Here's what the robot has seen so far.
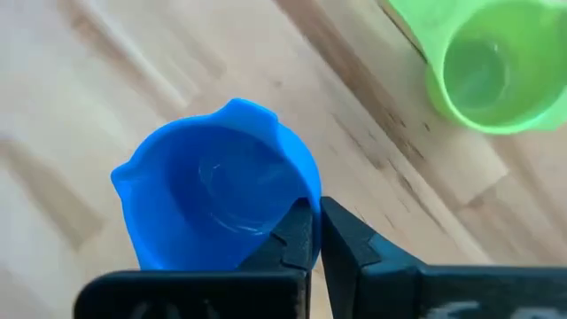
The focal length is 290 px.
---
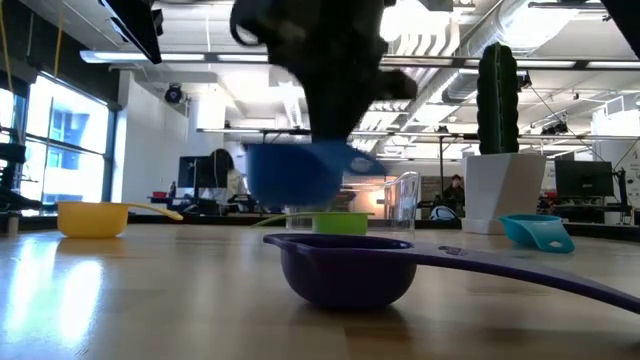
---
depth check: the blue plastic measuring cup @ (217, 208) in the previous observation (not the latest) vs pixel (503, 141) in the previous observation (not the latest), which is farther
Pixel (503, 141) in the previous observation (not the latest), it's more distant.
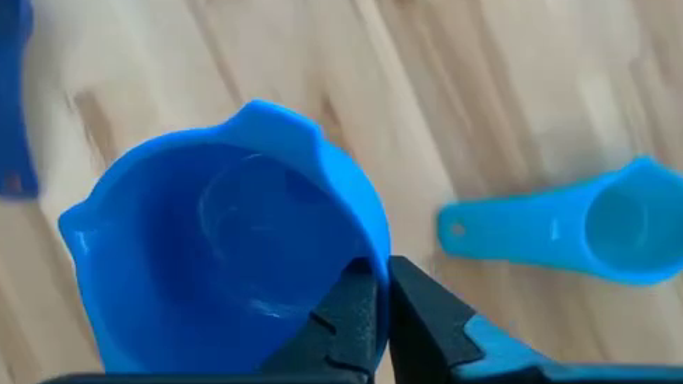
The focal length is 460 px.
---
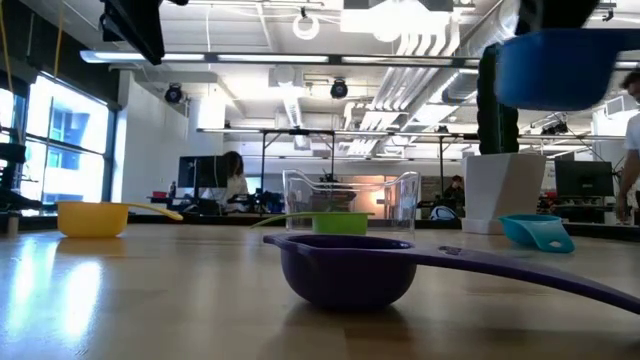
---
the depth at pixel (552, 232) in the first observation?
Pixel (552, 232) in the first observation sits about 18.8 cm away.
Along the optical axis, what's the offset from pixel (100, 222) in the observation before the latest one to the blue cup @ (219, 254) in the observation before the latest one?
2.7 cm, approximately.
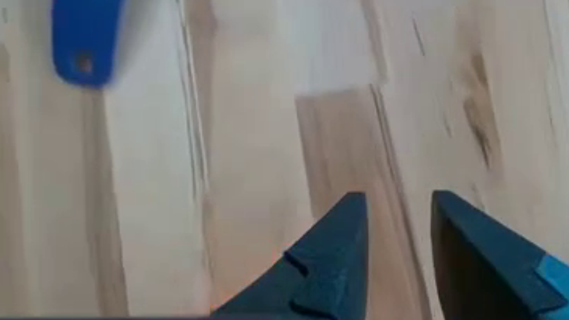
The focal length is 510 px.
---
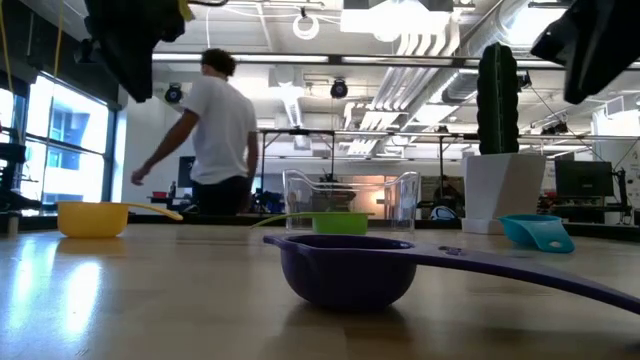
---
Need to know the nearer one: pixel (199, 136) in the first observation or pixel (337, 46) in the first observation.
Pixel (199, 136) in the first observation.
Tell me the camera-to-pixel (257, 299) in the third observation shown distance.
Somewhere near 13.7 cm.
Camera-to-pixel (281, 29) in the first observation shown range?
About 17.3 cm from the camera.
